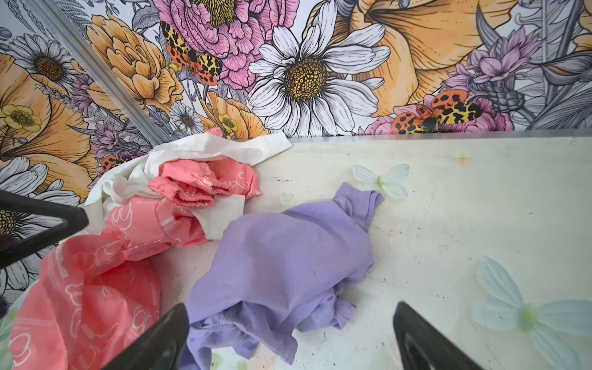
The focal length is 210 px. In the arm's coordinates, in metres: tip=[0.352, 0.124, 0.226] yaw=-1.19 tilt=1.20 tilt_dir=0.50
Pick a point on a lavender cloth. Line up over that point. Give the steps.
Lavender cloth: pixel (288, 257)
Going straight down, the gripper lands at: (340, 360)
Offset right in the image ≈ -0.041 m
Offset up in the image ≈ 0.094 m
Image right, in the arm's axes = (cos(yaw), sin(yaw)) = (cos(-1.19), sin(-1.19)) = (0.372, -0.928)
Image up, in the arm's axes = (-sin(yaw), cos(yaw)) = (0.928, 0.372)
Move = offset right · image right + offset up · image up = -0.041 · (0.372, -0.928) + 0.094 · (0.928, 0.372) = (0.072, 0.073) m
New position = tip + move = (0.352, 0.124) + (0.072, 0.073) = (0.424, 0.197) m
Distance to move = √(0.072² + 0.073²) = 0.103 m
Already lined up (within 0.02 m)? 0.103 ≥ 0.02, so no
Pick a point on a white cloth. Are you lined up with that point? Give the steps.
White cloth: pixel (124, 181)
Going straight down, the gripper lands at: (340, 360)
Offset right in the image ≈ -0.310 m
Offset up in the image ≈ 0.230 m
Image right, in the arm's axes = (cos(yaw), sin(yaw)) = (cos(-1.19), sin(-1.19)) = (0.372, -0.928)
Image up, in the arm's axes = (-sin(yaw), cos(yaw)) = (0.928, 0.372)
Move = offset right · image right + offset up · image up = -0.310 · (0.372, -0.928) + 0.230 · (0.928, 0.372) = (0.098, 0.373) m
New position = tip + move = (0.352, 0.124) + (0.098, 0.373) = (0.450, 0.497) m
Distance to move = √(0.098² + 0.373²) = 0.386 m
Lined up (within 0.02 m)? 0.386 ≥ 0.02, so no
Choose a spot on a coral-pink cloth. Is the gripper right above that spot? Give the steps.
Coral-pink cloth: pixel (190, 181)
Going straight down, the gripper lands at: (340, 360)
Offset right in the image ≈ -0.199 m
Offset up in the image ≈ 0.224 m
Image right, in the arm's axes = (cos(yaw), sin(yaw)) = (cos(-1.19), sin(-1.19)) = (0.372, -0.928)
Image up, in the arm's axes = (-sin(yaw), cos(yaw)) = (0.928, 0.372)
Move = offset right · image right + offset up · image up = -0.199 · (0.372, -0.928) + 0.224 · (0.928, 0.372) = (0.134, 0.268) m
New position = tip + move = (0.352, 0.124) + (0.134, 0.268) = (0.486, 0.392) m
Distance to move = √(0.134² + 0.268²) = 0.300 m
Lined up (within 0.02 m)? 0.300 ≥ 0.02, so no
